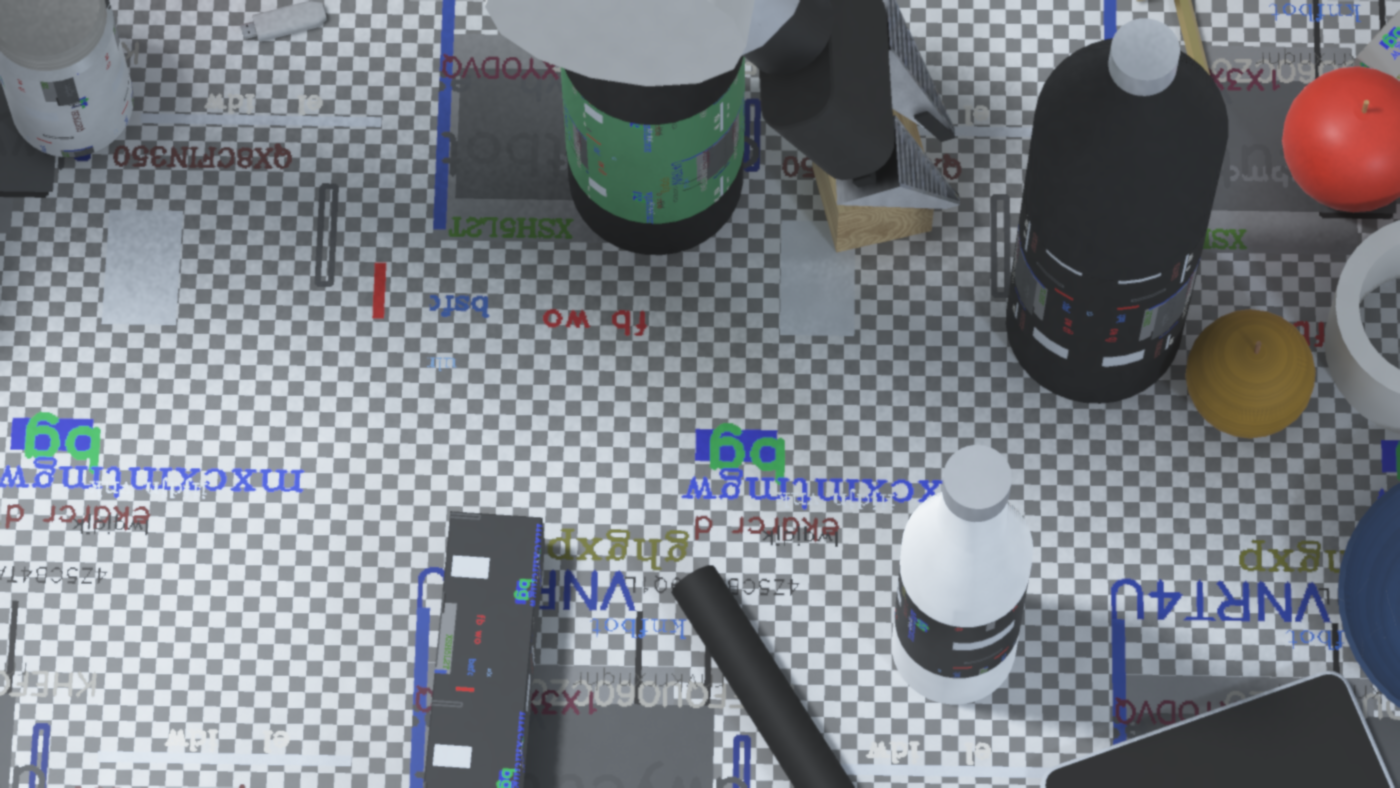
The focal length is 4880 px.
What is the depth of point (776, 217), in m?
2.442
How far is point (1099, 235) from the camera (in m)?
2.216
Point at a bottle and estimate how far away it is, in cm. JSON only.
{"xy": [962, 582], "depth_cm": 220.5}
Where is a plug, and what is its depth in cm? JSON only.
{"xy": [284, 21], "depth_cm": 247.5}
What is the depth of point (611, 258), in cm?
243.4
